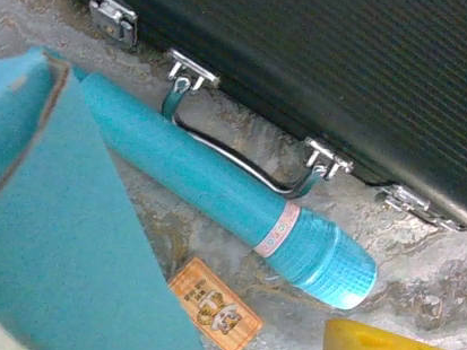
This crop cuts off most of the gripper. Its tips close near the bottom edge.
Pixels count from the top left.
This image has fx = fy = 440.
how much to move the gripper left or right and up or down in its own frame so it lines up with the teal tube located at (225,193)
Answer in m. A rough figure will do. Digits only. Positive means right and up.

[-0.01, -0.04]

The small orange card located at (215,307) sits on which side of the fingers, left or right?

left

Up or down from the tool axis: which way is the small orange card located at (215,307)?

down

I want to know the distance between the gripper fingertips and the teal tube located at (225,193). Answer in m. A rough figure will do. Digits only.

0.16

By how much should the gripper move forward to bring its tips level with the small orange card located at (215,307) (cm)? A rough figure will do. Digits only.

13

